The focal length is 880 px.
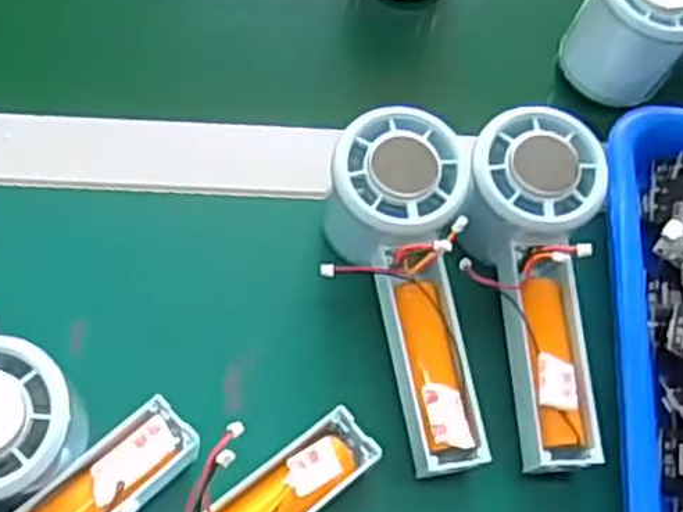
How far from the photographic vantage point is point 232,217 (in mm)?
432

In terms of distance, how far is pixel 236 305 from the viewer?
15.94 inches

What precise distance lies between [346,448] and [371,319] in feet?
0.232

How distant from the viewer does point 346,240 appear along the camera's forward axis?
16.37 inches

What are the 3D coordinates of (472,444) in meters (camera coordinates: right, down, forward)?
(0.052, 0.075, 0.352)

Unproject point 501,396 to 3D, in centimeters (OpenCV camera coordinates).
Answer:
(7.0, 6.1, 38.8)

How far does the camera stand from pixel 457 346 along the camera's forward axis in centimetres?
36.7

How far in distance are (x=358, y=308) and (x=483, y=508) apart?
0.333 ft

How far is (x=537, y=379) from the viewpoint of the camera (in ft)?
1.195

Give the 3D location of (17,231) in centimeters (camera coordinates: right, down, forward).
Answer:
(-15.6, -1.2, 41.7)

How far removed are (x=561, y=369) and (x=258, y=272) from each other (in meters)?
0.143

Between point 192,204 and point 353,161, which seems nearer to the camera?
point 353,161

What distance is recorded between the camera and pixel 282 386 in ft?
1.249

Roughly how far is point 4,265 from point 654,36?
0.329 m

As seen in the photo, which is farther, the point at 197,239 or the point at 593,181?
the point at 197,239

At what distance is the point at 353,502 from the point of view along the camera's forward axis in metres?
0.365

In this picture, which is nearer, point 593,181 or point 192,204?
point 593,181

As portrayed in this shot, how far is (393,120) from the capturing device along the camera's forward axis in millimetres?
378

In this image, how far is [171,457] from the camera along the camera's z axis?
33.7 cm

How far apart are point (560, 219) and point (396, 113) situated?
3.24 inches

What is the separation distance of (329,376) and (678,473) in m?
0.147
